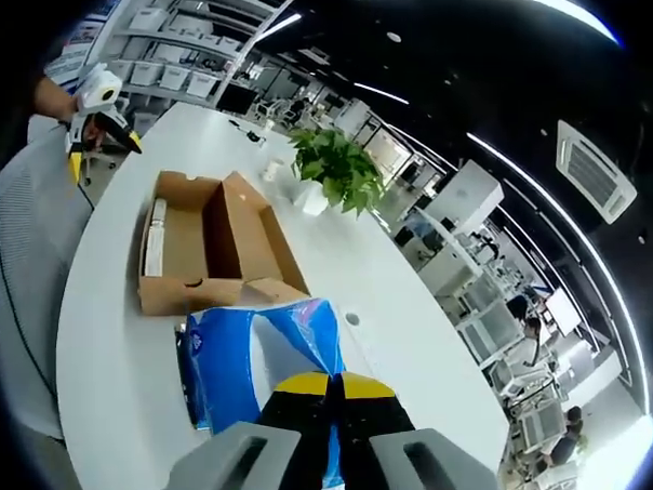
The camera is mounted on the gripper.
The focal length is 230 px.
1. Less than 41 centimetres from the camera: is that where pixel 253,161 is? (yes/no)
no
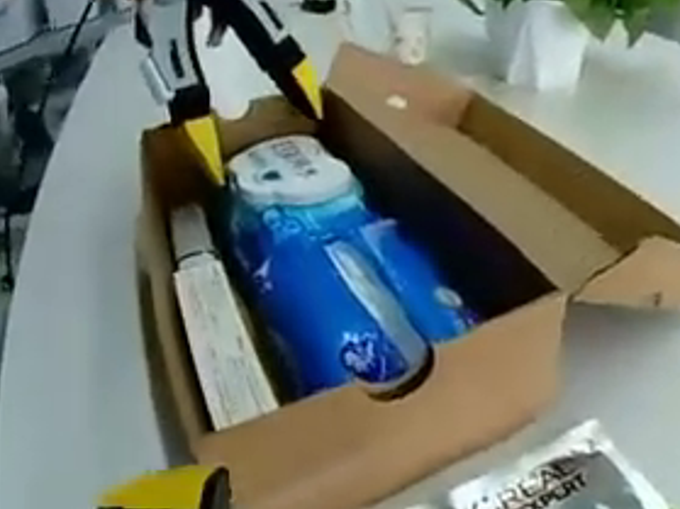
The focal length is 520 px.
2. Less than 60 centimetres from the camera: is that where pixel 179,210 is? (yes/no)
yes
